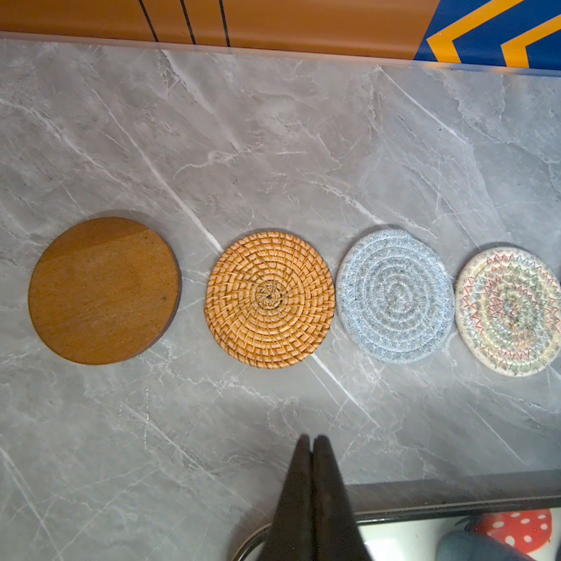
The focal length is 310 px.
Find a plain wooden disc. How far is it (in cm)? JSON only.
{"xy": [105, 290], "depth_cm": 24.6}
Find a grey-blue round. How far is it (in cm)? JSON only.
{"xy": [395, 296], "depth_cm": 27.0}
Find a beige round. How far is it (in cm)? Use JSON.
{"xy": [510, 311], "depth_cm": 27.8}
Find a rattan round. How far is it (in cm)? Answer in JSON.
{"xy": [269, 298], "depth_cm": 26.2}
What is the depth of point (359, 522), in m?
0.227
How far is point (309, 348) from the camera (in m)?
0.257
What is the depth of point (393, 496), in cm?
24.7
